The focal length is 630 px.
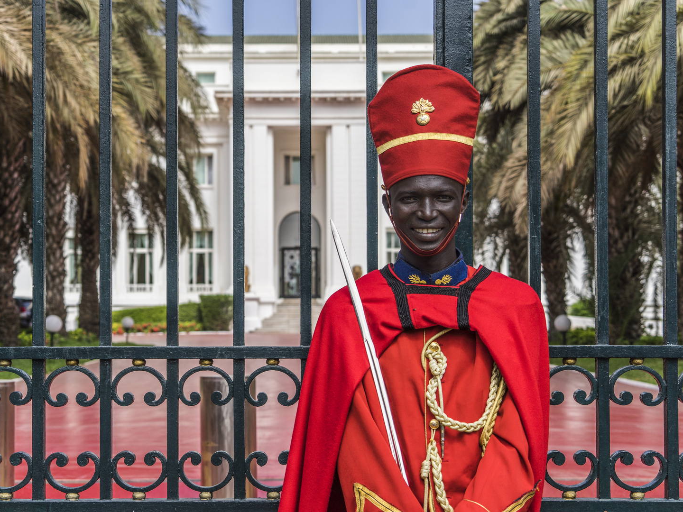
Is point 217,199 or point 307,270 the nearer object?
point 307,270

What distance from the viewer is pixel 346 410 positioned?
1.81 meters

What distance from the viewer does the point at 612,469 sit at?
2.31 metres

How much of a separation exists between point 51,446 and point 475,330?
16.9 ft

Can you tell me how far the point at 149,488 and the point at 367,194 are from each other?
1360mm

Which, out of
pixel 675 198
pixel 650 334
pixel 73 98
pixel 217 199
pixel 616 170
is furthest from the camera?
pixel 217 199

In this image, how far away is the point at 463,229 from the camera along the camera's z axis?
232 centimetres

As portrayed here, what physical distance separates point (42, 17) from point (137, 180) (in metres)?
11.0

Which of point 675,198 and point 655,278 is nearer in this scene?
point 675,198

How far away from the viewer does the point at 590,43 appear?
8800 mm

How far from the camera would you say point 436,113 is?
1817mm

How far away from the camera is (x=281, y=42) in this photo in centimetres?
3134

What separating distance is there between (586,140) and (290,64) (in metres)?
16.7

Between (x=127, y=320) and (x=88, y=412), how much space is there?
21.6ft

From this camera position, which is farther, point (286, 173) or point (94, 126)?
point (286, 173)

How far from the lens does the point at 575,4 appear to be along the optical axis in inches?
431

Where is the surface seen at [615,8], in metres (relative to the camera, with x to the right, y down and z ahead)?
(3.88, -3.51, 8.94)

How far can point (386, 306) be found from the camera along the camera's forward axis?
1885mm

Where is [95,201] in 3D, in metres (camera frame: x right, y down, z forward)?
(-5.05, -1.11, 12.86)

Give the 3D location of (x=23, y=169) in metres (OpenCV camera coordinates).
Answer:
(-6.13, -1.67, 12.07)

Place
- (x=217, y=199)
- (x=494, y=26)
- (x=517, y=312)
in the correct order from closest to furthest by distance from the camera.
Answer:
(x=517, y=312) < (x=494, y=26) < (x=217, y=199)

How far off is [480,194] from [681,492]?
11984 mm

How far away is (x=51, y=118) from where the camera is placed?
8509mm
